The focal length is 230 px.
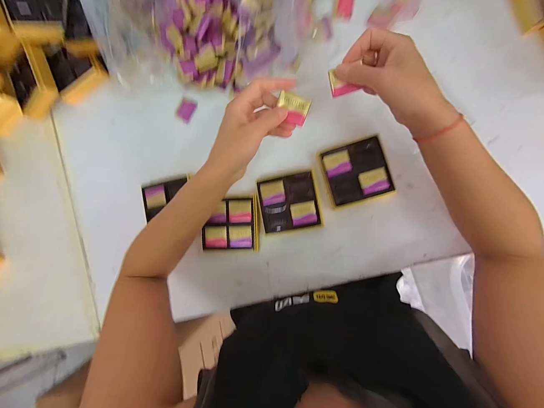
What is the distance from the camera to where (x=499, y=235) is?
0.26 metres

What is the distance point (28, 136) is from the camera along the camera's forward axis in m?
0.49

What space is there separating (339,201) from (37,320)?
87.4cm

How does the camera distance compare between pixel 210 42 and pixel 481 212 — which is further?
pixel 210 42

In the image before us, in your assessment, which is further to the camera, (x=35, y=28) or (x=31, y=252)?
(x=31, y=252)

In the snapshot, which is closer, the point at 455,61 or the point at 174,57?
the point at 455,61

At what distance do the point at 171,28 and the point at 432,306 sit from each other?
1.00 m

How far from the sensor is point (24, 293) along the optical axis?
1.988 ft

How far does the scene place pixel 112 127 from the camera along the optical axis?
1.549ft

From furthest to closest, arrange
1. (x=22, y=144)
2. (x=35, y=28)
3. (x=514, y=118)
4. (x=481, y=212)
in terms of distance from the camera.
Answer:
(x=22, y=144), (x=35, y=28), (x=514, y=118), (x=481, y=212)

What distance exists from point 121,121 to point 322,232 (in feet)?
1.47

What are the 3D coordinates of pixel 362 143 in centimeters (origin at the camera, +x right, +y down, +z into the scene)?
(14.2, -9.5, 36.5)

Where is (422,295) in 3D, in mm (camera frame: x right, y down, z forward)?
(503, 306, 777)

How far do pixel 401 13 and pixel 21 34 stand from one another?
0.68 meters

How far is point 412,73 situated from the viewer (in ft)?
0.80

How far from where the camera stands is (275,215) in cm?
38.5

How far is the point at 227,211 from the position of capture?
0.39 meters

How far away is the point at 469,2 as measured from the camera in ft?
1.19

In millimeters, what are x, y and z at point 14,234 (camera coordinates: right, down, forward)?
(-628, 74, 566)

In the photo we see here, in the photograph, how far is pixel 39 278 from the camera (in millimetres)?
628

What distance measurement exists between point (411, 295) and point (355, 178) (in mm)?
632

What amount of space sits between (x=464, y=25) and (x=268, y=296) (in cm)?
54.2

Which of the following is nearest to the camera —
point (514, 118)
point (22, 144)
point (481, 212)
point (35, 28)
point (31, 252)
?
point (481, 212)
